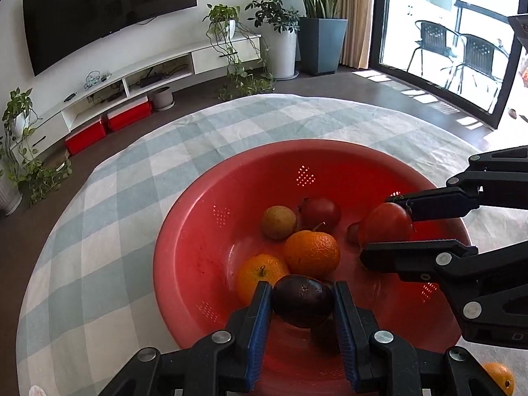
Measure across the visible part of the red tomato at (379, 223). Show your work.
Actual span ≈ 3.0 cm
Endpoints: (359, 226), (411, 220)
Span in pixels = sqrt((411 - 359)^2 + (226 - 220)^2) = 52 px
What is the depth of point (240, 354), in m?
0.07
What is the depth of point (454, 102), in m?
1.69
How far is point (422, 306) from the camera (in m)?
0.13
